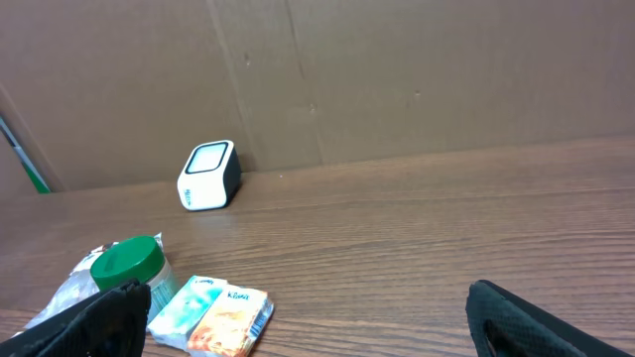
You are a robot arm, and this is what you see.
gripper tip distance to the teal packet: 276 millimetres
